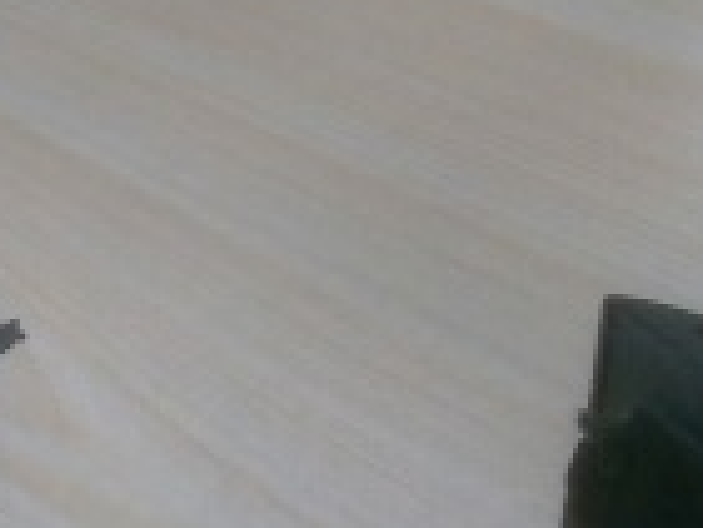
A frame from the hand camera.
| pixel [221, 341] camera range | 18.6 cm |
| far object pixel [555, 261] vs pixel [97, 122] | Pixel [97, 122] |
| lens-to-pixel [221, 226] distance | 20.3 cm |
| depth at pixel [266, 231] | 20.1 cm |
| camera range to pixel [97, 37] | 24.2 cm |
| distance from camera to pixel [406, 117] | 21.8 cm |
